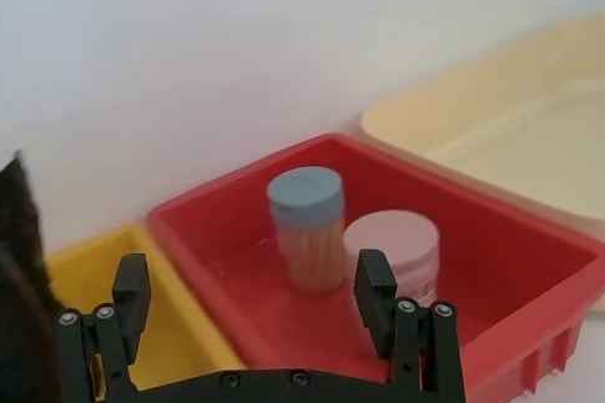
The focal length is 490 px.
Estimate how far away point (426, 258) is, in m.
0.270
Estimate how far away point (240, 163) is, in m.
0.420
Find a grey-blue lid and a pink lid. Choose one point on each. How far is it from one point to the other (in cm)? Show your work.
Grey-blue lid: at (307, 194), depth: about 32.5 cm
Pink lid: at (403, 234), depth: about 28.5 cm
Gap across the image: about 5.7 cm
Depth gap = 32.5 - 28.5 = 4.0 cm
Straight-line distance = sqrt(gap across the image^2 + depth gap^2) = sqrt(5.7^2 + 4.0^2) = 7.0 cm
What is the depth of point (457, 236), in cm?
32.2
